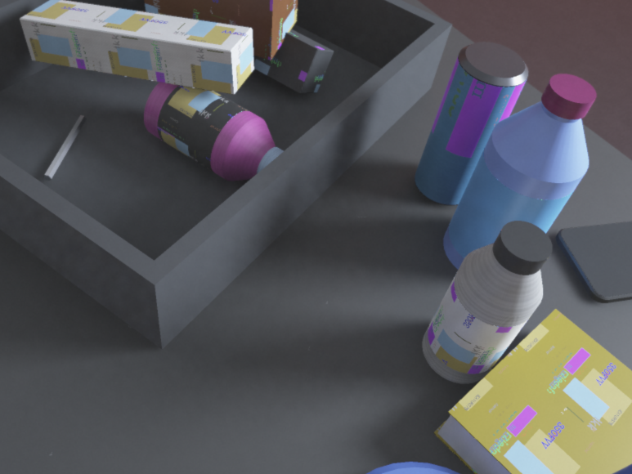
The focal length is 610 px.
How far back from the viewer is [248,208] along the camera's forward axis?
16.11 inches

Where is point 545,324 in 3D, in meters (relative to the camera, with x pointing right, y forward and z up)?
(0.161, 0.426, -0.061)

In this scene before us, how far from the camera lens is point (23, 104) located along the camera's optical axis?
54.1 cm

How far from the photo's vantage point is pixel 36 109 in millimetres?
538

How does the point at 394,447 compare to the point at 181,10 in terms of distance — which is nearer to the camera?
the point at 394,447

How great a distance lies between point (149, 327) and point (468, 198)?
24.6cm

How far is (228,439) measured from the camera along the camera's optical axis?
0.378 meters

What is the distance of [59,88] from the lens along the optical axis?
22.06 inches

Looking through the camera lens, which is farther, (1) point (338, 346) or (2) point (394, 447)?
(1) point (338, 346)

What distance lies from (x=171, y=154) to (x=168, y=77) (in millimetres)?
69

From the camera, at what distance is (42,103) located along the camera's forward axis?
545 millimetres

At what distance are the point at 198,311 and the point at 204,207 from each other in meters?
0.099

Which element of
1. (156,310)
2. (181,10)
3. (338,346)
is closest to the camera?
(156,310)

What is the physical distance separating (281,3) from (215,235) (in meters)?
0.249

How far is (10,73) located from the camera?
54.7cm

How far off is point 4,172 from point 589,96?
37.3 centimetres

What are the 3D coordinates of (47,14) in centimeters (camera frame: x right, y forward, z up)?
(-21.7, 49.6, 18.0)

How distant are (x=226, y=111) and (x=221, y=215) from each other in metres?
0.123

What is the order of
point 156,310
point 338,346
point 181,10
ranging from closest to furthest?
point 156,310 → point 338,346 → point 181,10

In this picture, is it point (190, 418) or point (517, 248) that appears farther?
point (190, 418)

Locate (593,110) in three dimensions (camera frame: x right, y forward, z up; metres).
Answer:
(0.847, 1.859, 0.385)

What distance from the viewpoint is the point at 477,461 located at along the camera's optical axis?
1.241ft

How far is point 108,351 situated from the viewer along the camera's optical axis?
405mm
